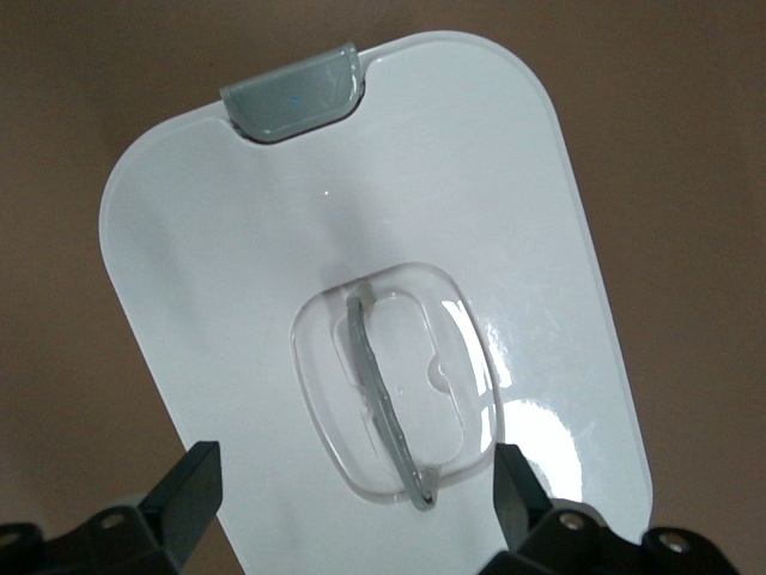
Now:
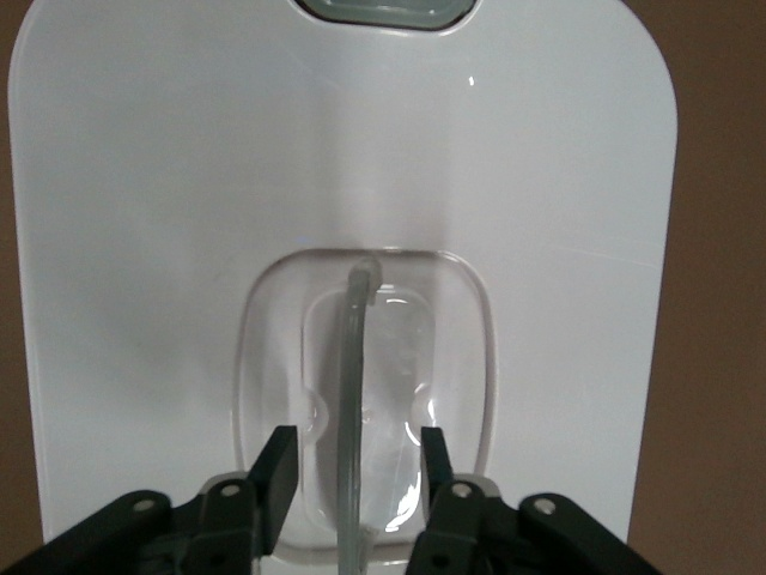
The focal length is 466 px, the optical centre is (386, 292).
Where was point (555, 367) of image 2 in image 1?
[525, 309]
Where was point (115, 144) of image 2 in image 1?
[177, 272]
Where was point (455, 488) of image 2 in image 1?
on the gripper
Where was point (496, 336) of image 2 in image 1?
[471, 303]
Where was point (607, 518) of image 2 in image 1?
[612, 406]
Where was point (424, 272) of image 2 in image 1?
[404, 278]
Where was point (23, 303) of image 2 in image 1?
[161, 389]
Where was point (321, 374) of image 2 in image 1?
[359, 371]
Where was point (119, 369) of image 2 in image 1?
[230, 411]
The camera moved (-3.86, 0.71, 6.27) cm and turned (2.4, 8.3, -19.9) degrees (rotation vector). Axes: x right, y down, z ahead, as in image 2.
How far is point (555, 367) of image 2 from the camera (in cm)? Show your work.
Same point in image 1: (525, 309)
Lens distortion: small
Corrected for the turn = (525, 309) rotated by (-2.4, -8.3, 19.9) degrees = (439, 361)
Disparity in x = 439 - 555 = -116 px
Pixels from centre = 439 - 386 = 53 px
Depth = (focal length * move right - pixels from centre * move ahead) / disparity = (466 * (-3.86) - 53 * 6.27) / (-116) = (-1798.76 - 332.31) / (-116) = -2131.07 / (-116) = 18.4 cm
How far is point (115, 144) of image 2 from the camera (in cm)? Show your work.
Same point in image 1: (177, 272)
Lens distortion: small
Corrected for the turn = (177, 272) rotated by (-2.4, -8.3, 19.9) degrees = (110, 203)
Disparity in y = 203 - 144 = 59 px
Pixels from centre = 203 - 292 = -89 px
Depth = (focal length * move down - pixels from centre * move ahead) / disparity = (466 * 0.71 - (-89) * 6.27) / 59 = (330.86 - (-558.03)) / 59 = 888.89 / 59 = 15.1 cm
